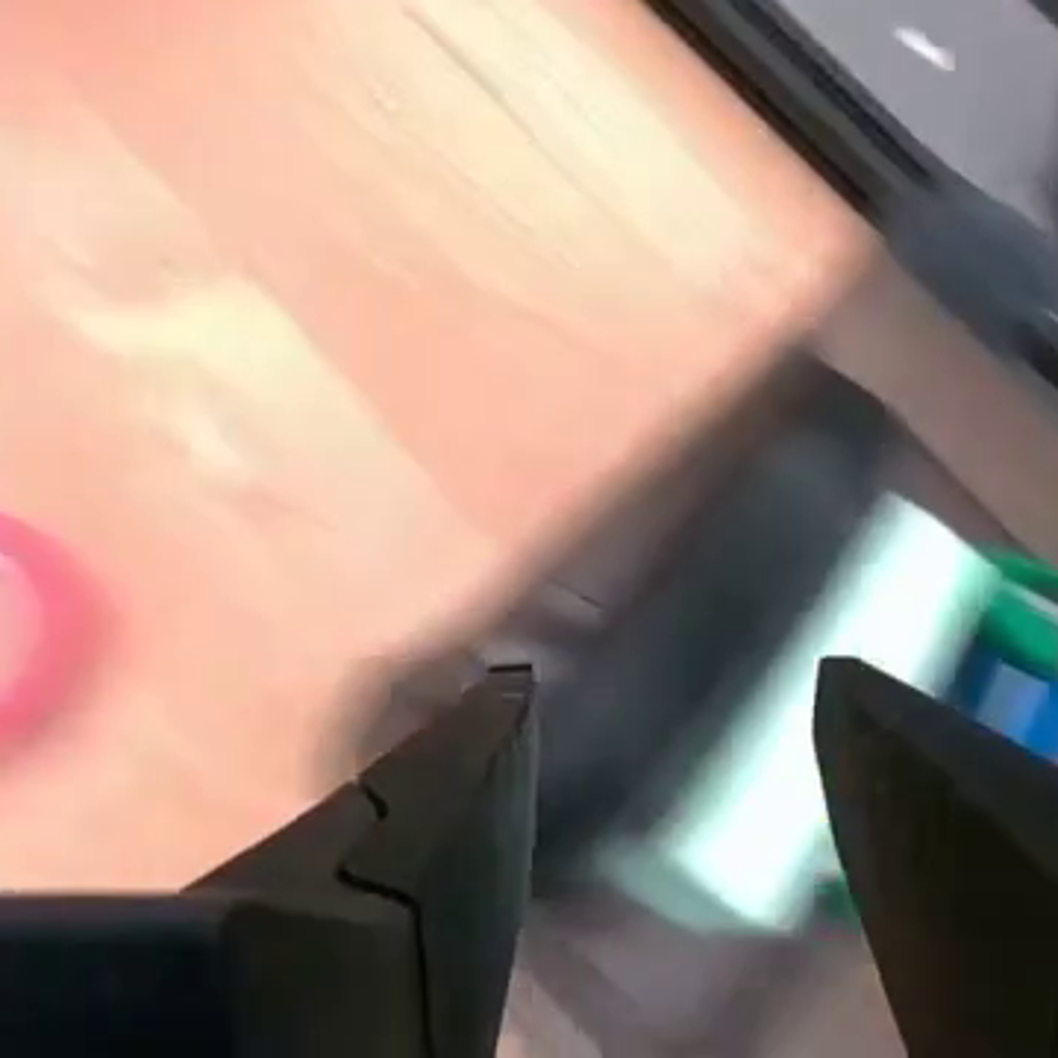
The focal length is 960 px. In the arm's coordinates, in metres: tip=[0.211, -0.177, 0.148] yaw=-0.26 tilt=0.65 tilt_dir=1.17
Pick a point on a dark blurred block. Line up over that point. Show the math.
Dark blurred block: at (712, 733)
Spot straight below the gripper: (586, 745)
Offset right in the image ≈ 0.027 m
Offset up in the image ≈ 0.003 m
Image right, in the arm's axes = (cos(yaw), sin(yaw)) = (cos(-0.26), sin(-0.26)) = (0.966, -0.257)
Image up, in the arm's axes = (-sin(yaw), cos(yaw)) = (0.257, 0.966)
Move = offset right × image right + offset up × image up = 0.027 × (0.966, -0.257) + 0.003 × (0.257, 0.966) = (0.027, -0.004) m
Target = tip + move = (0.211, -0.177) + (0.027, -0.004) = (0.238, -0.181) m
Distance to move = √(0.027² + (-0.004)²) = 0.027 m
Already lined up (within 0.02 m)? 0.027 ≥ 0.02, so no
